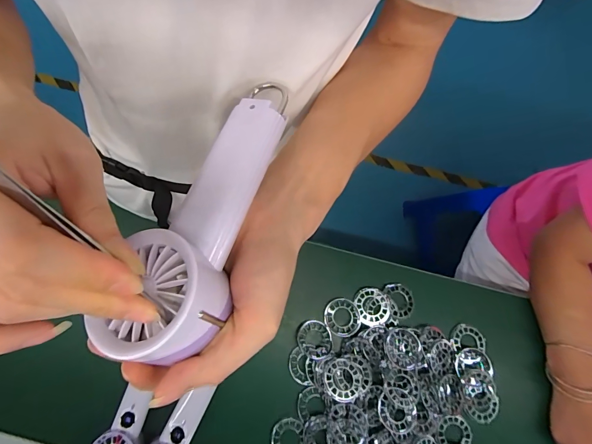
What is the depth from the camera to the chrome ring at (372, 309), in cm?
57.5
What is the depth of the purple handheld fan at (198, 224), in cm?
20.6
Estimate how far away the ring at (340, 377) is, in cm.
52.5
